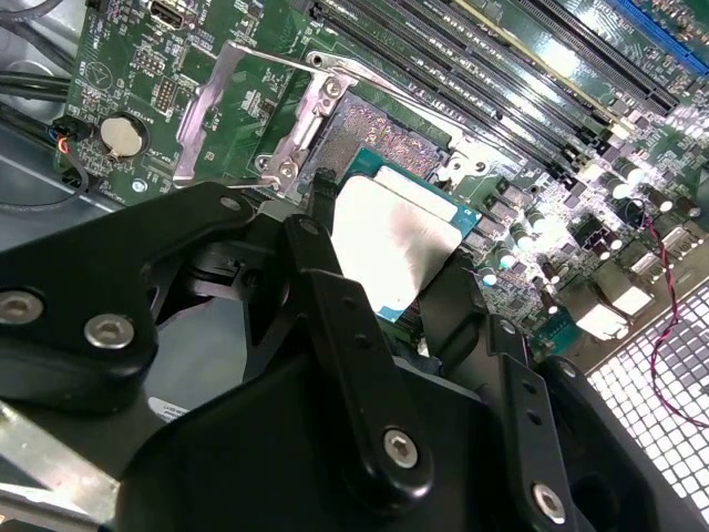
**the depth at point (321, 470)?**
61mm

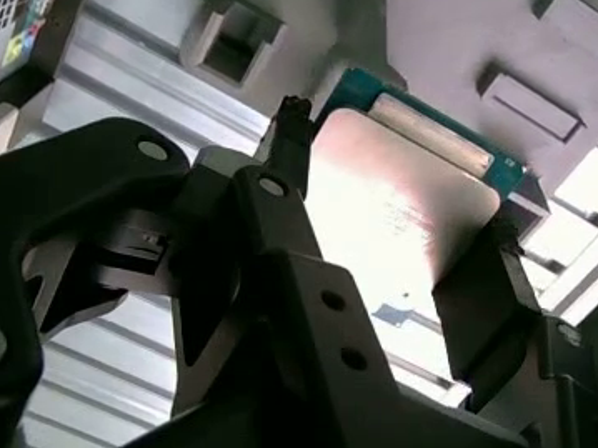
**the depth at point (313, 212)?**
144mm

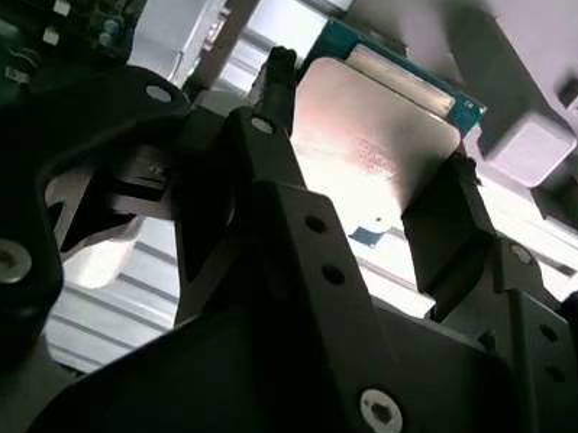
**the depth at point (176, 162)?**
107mm

